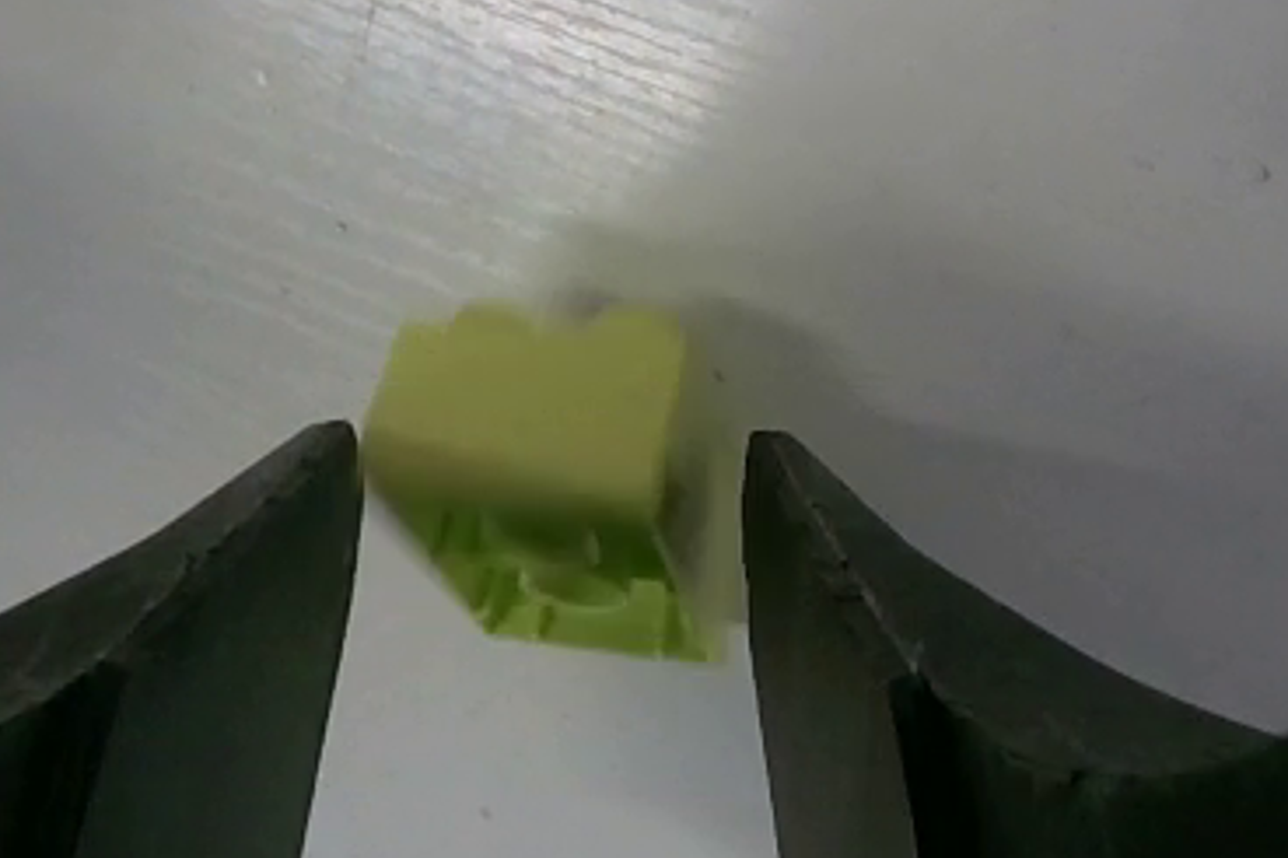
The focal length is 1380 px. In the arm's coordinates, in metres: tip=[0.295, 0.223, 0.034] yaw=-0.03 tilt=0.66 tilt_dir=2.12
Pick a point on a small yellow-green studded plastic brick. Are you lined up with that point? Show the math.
Small yellow-green studded plastic brick: at (540, 453)
Where the gripper would land if lowered straight down: (545, 461)
Gap right in the image ≈ 0.005 m
Gap up in the image ≈ 0.007 m
Image right, in the arm's axes = (cos(yaw), sin(yaw)) = (cos(-0.03), sin(-0.03)) = (1.000, -0.030)
Image up, in the arm's axes = (-sin(yaw), cos(yaw)) = (0.030, 1.000)
Move = gap right × image right + gap up × image up = 0.005 × (1.000, -0.030) + 0.007 × (0.030, 1.000) = (0.005, 0.007) m
Goal = tip + move = (0.295, 0.223) + (0.005, 0.007) = (0.300, 0.230) m
Distance to move = √(0.005² + 0.007²) = 0.009 m
Lined up (within 0.02 m)? 0.009 < 0.02, so yes
